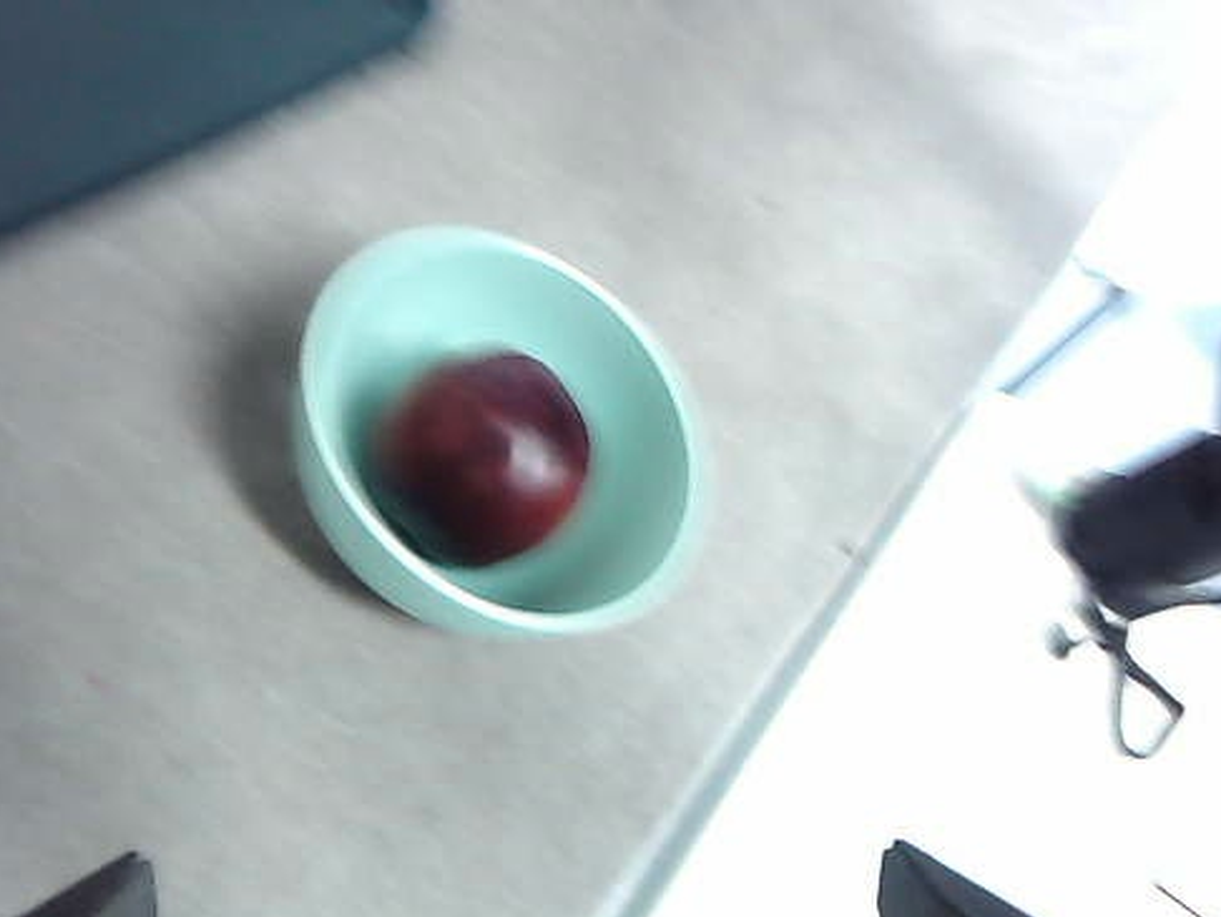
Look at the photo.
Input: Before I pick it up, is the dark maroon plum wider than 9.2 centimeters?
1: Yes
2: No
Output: 2
